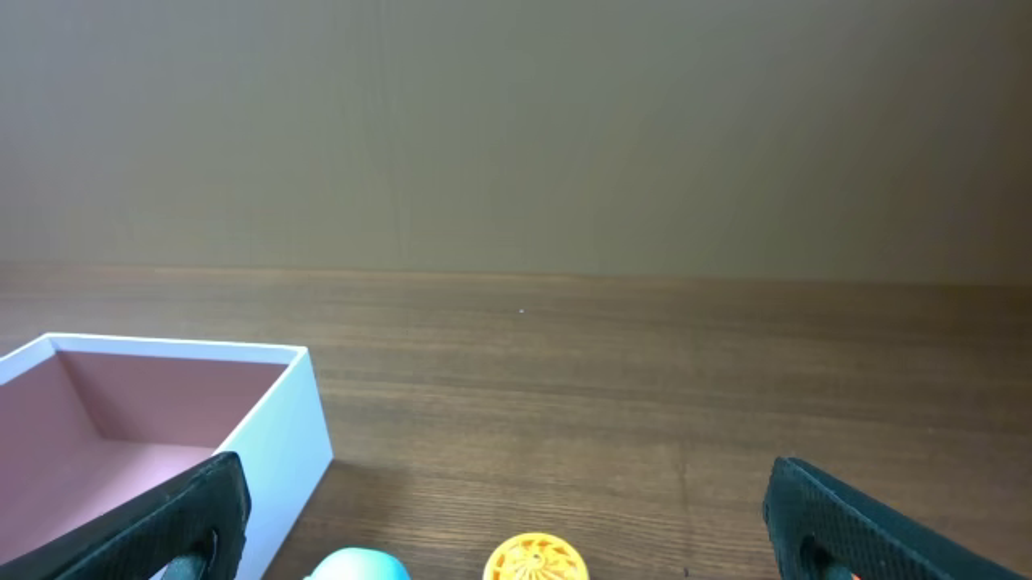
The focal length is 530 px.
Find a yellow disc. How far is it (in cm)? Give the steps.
Pixel: (536, 556)
Edges: (491, 556), (579, 556)
Size in the image = 579 - 491 = 88 px
Real size ≈ 4.5 cm
Distance from the camera = focal length · real size / size in the image = 530 · 4.5 / 88 = 27.1 cm
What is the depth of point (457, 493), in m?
0.333
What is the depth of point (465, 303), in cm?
57.3
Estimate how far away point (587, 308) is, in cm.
55.8
